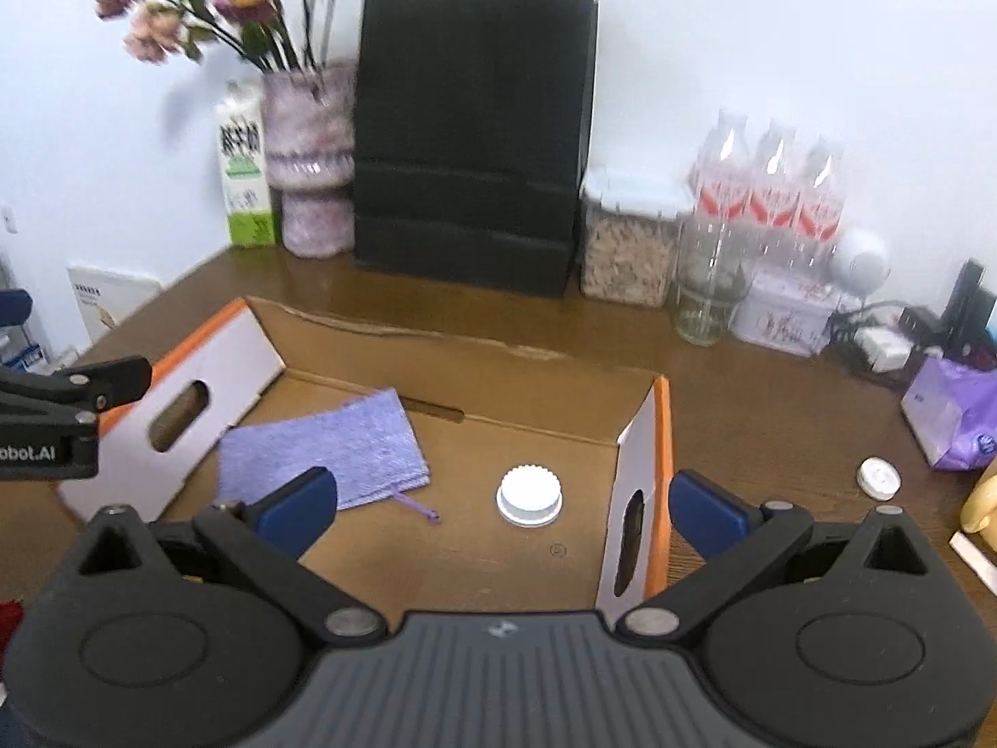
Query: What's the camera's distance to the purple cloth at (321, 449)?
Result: 34 cm
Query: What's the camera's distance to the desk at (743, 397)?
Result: 43 cm
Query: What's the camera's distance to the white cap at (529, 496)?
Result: 31 cm
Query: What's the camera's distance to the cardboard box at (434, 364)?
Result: 37 cm
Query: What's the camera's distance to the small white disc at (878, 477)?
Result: 33 cm
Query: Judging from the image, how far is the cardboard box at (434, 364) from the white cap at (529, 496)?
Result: 12 cm
